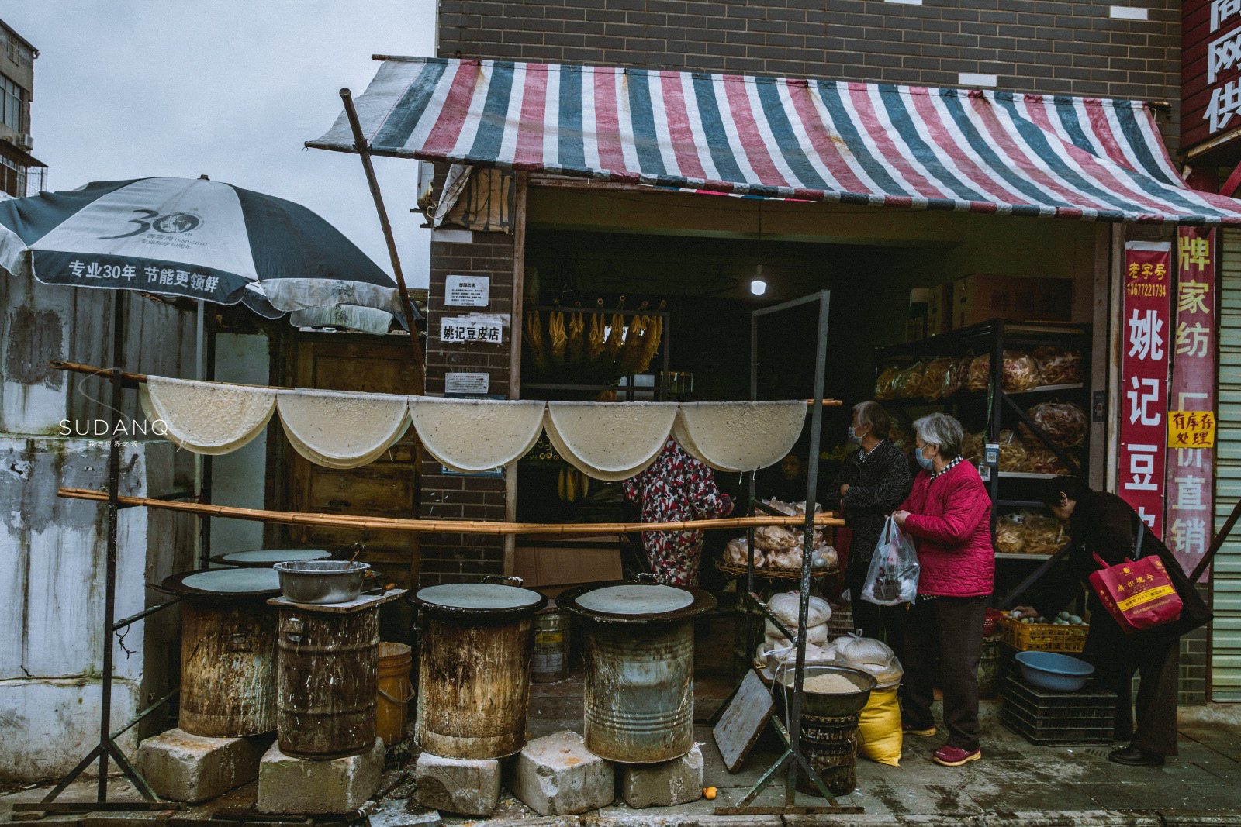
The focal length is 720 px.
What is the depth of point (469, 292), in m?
5.855
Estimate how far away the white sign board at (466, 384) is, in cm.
584.8
